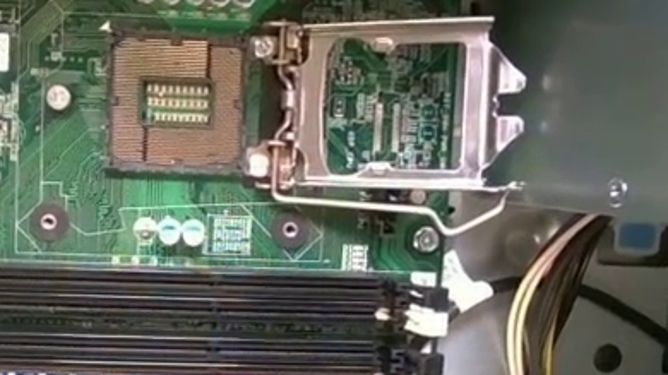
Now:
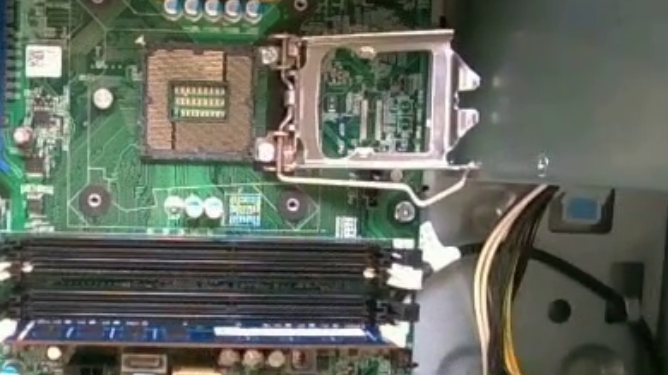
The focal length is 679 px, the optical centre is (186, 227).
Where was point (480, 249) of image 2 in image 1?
[516, 285]
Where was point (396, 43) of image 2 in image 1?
[420, 33]
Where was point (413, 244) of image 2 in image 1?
[436, 278]
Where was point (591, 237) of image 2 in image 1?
[647, 270]
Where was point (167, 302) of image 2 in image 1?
[135, 346]
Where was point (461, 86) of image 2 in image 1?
[502, 88]
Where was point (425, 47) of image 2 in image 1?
[456, 38]
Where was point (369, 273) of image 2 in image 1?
[382, 314]
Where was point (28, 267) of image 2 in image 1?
out of view
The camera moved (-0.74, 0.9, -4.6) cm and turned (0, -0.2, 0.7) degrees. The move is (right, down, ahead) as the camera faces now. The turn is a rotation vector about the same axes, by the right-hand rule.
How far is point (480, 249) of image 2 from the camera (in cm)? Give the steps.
Same point in image 1: (516, 285)
Lens distortion: small
Without the rotation = (516, 285) rotated by (0, 0.2, -0.7) degrees = (520, 281)
Shift in x = 520 - 480 = 40 px
Pixels from centre = 520 - 186 = 334 px
Depth = (focal length · move right - pixels from centre · move ahead) / shift = (679 · (-0.74) - 334 · (-4.6)) / 40 = (-502.46 - (-1536.4)) / 40 = 1033.94 / 40 = 25.8 cm
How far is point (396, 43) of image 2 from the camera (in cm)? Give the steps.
Same point in image 1: (420, 33)
Lens distortion: small
Without the rotation = (420, 33) rotated by (0, 0.2, -0.7) degrees = (420, 30)
Shift in x = 420 - 396 = 24 px
Pixels from centre = 420 - 186 = 234 px
Depth = (focal length · move right - pixels from centre · move ahead) / shift = (679 · (-0.74) - 234 · (-4.6)) / 24 = (-502.46 - (-1076.4)) / 24 = 573.94 / 24 = 23.9 cm
